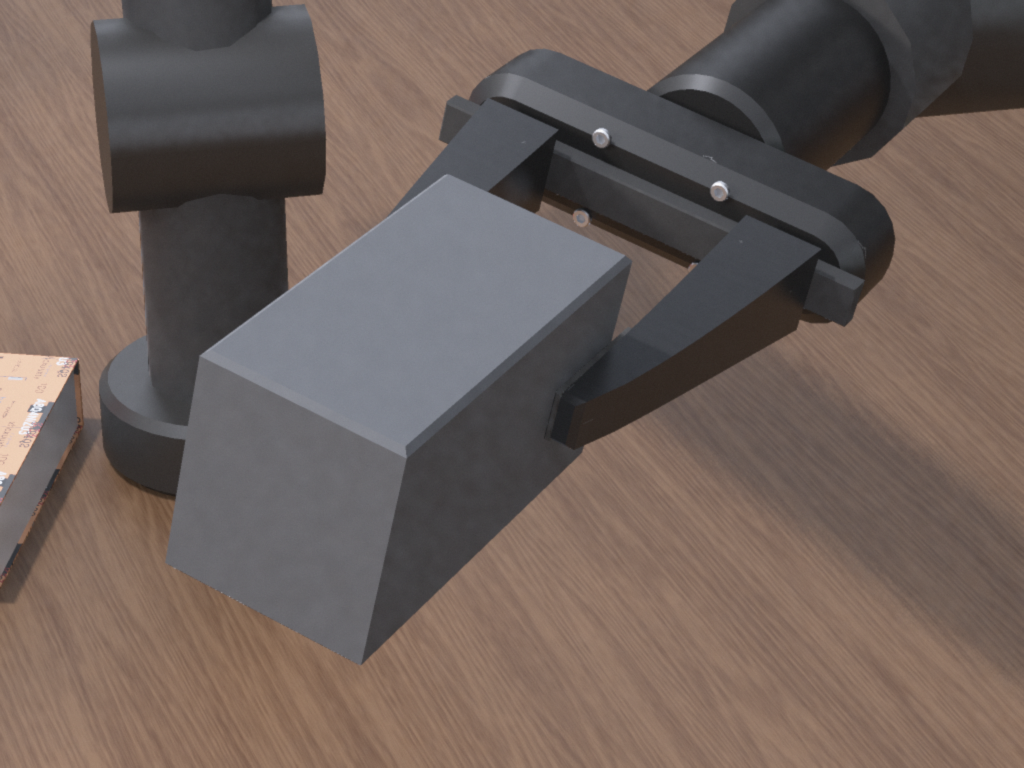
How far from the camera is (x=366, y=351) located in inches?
23.63

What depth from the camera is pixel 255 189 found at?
114.7 cm

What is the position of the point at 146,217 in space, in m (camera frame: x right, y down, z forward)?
(-0.147, -0.067, 1.165)

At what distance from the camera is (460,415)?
1.945 ft

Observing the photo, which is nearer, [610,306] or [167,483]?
[610,306]

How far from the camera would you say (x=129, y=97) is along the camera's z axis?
1.115 m

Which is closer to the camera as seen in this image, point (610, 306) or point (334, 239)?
point (610, 306)

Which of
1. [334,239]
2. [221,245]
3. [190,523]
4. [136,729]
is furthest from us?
[334,239]

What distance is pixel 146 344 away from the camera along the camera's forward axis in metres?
1.238

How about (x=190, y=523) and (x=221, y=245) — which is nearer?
(x=190, y=523)

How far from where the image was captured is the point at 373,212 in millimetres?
1431

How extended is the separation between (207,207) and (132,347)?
111 millimetres

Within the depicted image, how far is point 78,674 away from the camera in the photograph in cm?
108.6

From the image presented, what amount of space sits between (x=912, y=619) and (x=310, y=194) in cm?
29.2

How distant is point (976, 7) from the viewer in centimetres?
83.3

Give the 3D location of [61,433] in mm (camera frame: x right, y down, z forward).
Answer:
(-190, 21, 1219)

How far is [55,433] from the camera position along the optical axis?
121.0 cm

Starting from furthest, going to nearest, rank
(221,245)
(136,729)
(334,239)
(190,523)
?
(334,239) > (221,245) > (136,729) > (190,523)

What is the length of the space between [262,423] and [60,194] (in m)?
0.882

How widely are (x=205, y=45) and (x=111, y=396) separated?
16.3 cm

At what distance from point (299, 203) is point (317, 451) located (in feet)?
2.833

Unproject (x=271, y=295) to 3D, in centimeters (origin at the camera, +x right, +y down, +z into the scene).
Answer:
(-9.8, -3.6, 118.2)

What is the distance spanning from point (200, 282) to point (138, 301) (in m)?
0.190
